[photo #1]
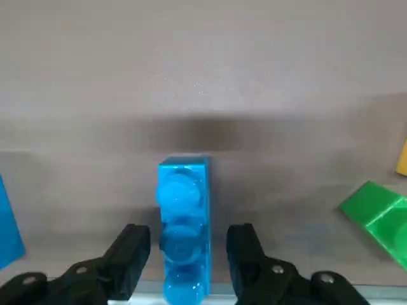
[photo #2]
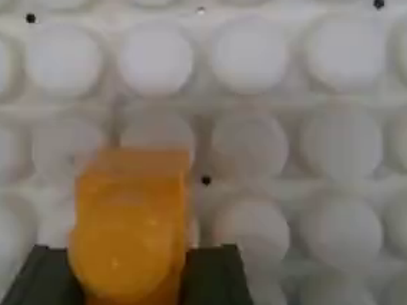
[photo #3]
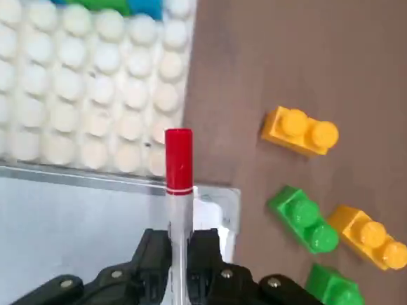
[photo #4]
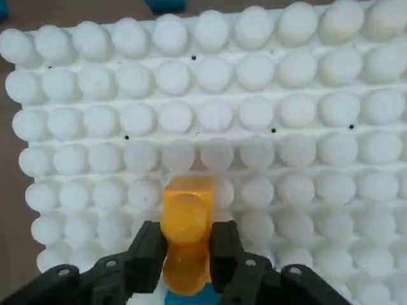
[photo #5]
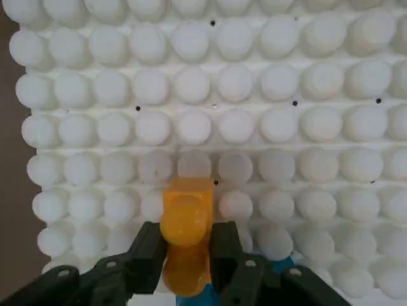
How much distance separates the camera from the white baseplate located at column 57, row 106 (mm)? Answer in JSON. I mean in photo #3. {"result_mm": 249}
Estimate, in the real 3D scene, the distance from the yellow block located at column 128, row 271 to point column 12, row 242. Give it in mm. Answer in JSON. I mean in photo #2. {"result_mm": 97}
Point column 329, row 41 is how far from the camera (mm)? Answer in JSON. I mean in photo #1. {"result_mm": 176}
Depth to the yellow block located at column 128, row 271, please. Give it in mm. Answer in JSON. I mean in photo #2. {"result_mm": 122}
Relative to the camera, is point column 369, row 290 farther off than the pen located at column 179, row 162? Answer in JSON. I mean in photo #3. {"result": true}
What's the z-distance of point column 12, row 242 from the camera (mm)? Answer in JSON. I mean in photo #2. {"result_mm": 203}
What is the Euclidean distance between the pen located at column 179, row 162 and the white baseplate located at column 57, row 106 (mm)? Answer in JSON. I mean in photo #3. {"result_mm": 176}
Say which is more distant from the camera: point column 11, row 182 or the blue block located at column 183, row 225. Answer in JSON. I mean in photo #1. {"result": "point column 11, row 182"}
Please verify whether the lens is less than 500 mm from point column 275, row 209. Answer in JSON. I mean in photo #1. {"result": true}
